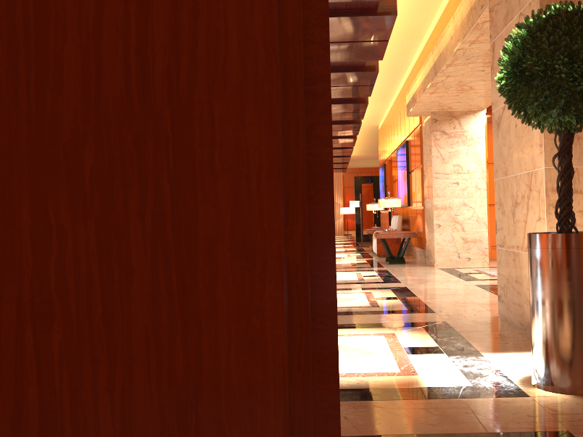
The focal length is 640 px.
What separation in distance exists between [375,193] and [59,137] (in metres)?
23.9

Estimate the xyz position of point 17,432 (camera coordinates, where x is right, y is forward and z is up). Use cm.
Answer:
(-24, 58, -19)

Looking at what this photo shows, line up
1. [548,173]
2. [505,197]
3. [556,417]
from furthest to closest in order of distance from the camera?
[505,197] > [548,173] > [556,417]

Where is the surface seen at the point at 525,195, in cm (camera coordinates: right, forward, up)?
(174, 470, 17)

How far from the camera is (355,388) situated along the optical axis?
3.34 m

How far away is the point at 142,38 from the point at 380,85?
1580 centimetres

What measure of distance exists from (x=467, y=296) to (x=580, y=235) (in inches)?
158

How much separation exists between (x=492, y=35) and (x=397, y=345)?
287 cm

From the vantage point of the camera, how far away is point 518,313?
4.96m

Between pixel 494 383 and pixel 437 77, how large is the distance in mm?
5894

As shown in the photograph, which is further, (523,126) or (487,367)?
(523,126)

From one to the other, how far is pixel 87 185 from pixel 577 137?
14.0 ft

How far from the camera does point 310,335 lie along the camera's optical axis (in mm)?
602

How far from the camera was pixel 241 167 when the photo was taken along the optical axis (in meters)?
0.57

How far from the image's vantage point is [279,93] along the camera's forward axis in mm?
575

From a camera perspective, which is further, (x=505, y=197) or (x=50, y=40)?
(x=505, y=197)

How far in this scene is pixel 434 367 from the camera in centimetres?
374

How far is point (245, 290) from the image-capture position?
569mm

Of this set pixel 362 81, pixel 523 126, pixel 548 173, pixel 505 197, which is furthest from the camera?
pixel 362 81

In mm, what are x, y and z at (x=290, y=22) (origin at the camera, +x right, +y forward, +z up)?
(-1, 587, 180)

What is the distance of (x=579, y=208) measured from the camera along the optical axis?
14.0ft

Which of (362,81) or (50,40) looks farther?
(362,81)

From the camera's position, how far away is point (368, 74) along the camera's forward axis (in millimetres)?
10604
